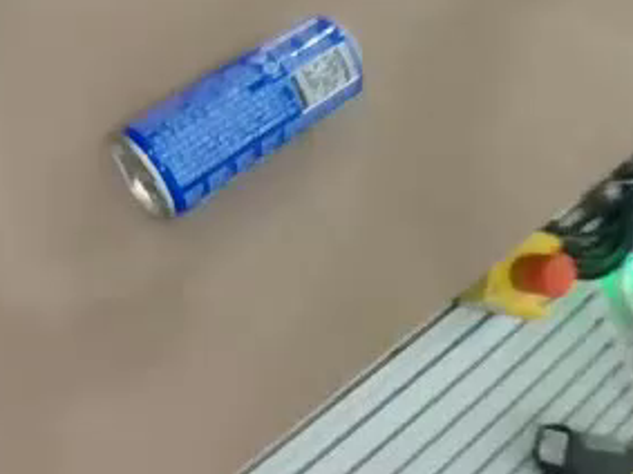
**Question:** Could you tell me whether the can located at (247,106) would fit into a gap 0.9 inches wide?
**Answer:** no

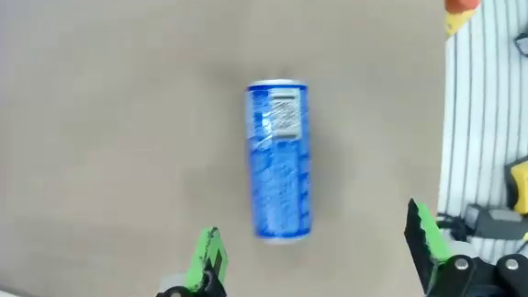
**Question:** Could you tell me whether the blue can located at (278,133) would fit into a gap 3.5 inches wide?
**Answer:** yes

